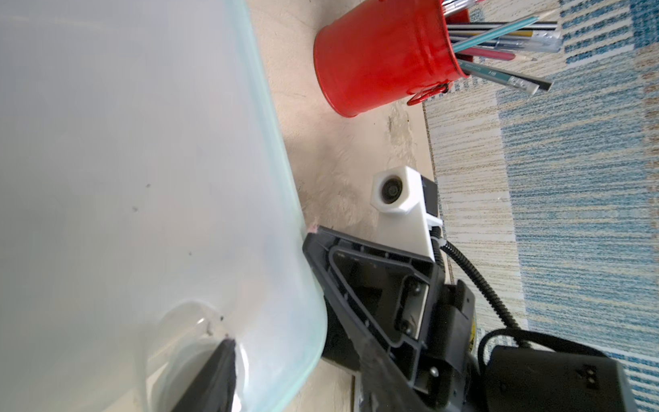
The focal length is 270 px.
Operator: Find the real distance, not the image one, between point [580, 143] and point [582, 170]. Give it in m. Roughly is fine.
Robot: 0.04
Operator: Looking at this photo, is point [347, 119] or point [600, 23] farther from where the picture was taken?
Robot: point [600, 23]
Operator: What's the z-distance of point [469, 307] from the camera (m)? Roughly is fine.
Robot: 0.18
Operator: Range to point [582, 170] (m)? Roughly is fine.
Robot: 0.43
